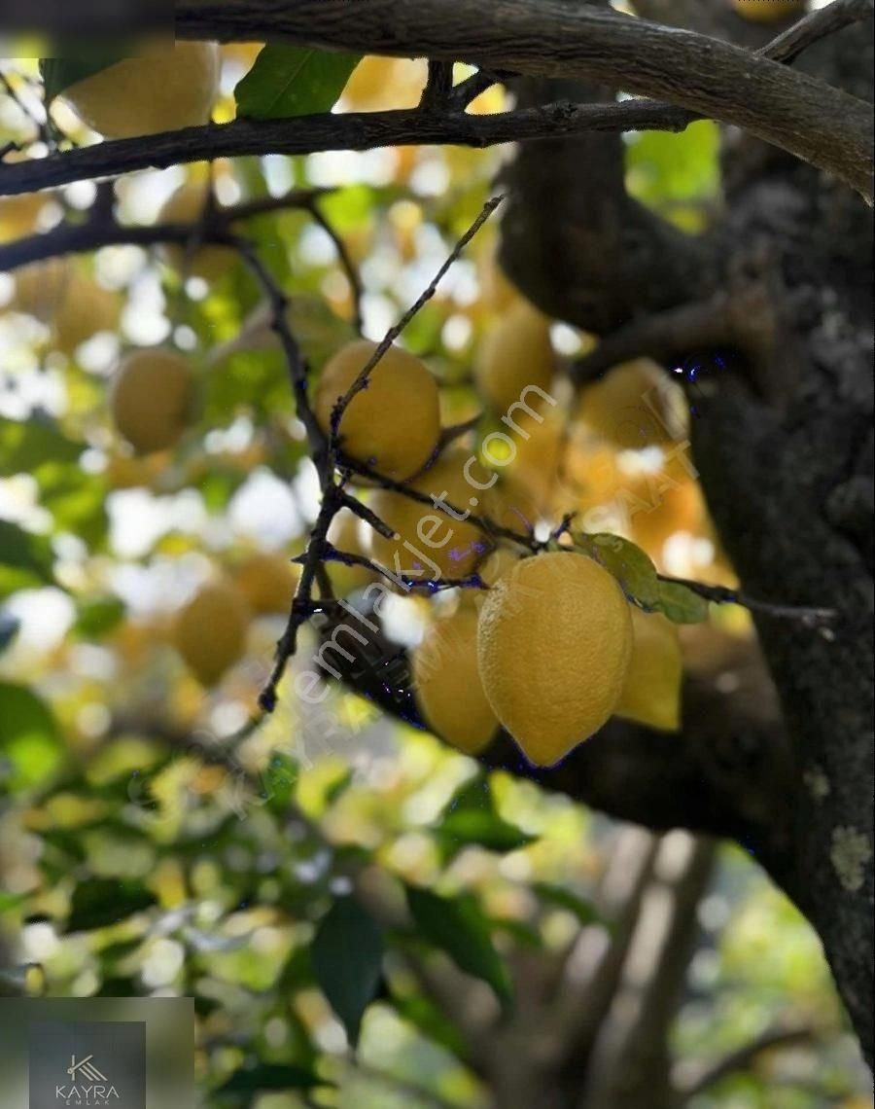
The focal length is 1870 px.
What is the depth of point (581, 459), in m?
1.40
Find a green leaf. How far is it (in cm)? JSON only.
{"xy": [348, 961], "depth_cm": 105.8}
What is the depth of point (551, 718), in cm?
83.3
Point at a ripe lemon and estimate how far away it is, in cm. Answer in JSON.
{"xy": [554, 651], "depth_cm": 82.5}
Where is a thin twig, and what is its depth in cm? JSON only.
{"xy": [409, 316], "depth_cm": 79.9}
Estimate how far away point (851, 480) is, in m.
1.04
